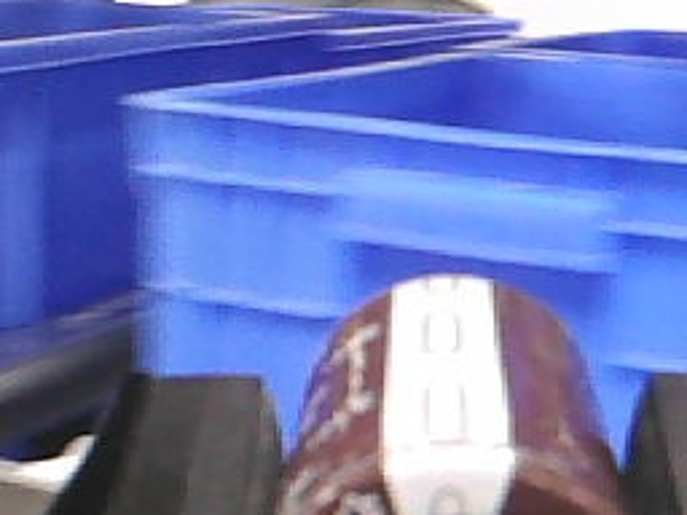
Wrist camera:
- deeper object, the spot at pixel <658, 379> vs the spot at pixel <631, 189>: The spot at pixel <631, 189>
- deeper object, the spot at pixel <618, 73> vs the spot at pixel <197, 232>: The spot at pixel <618, 73>
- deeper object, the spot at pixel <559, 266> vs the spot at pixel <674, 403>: The spot at pixel <559, 266>
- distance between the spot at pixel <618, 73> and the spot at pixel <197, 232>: 43cm
